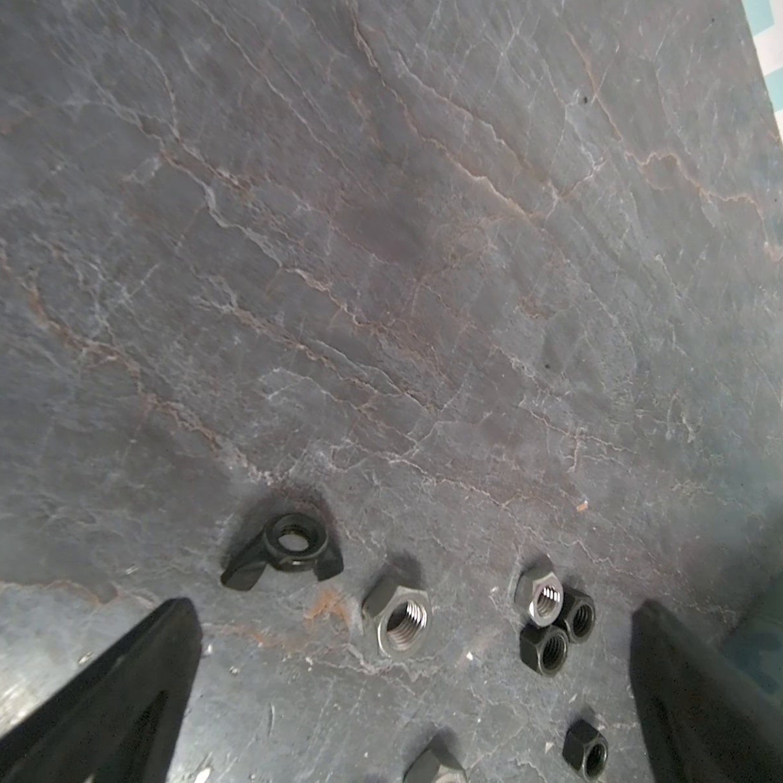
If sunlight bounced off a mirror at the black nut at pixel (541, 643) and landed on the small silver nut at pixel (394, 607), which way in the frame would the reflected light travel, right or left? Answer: Left
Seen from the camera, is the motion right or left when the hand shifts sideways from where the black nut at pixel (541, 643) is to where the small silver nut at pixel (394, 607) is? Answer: Left
